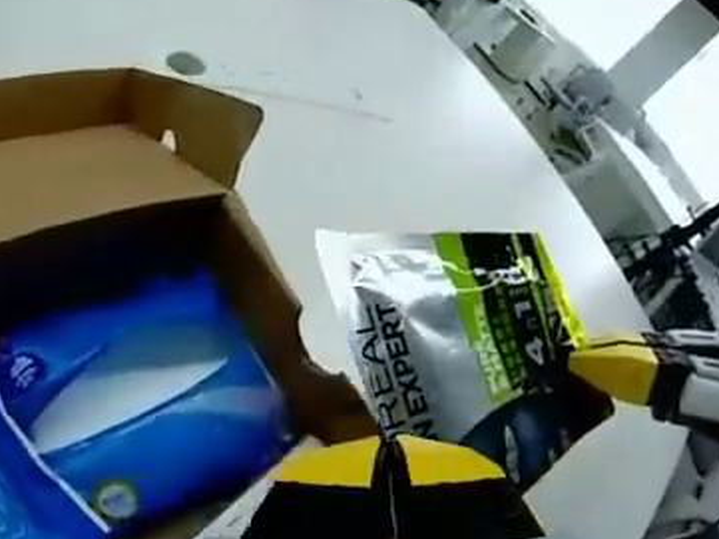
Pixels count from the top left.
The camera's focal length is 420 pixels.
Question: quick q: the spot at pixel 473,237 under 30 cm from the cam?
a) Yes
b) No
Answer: a) Yes

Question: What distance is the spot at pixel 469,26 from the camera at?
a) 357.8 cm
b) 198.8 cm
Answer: a) 357.8 cm

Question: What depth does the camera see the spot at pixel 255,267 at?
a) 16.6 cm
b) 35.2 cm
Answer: a) 16.6 cm

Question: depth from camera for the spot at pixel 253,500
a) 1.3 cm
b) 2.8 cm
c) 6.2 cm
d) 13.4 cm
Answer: d) 13.4 cm

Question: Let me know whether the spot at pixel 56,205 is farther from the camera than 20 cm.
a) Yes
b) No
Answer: b) No

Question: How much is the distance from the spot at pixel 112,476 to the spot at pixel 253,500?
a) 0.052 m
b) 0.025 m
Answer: a) 0.052 m

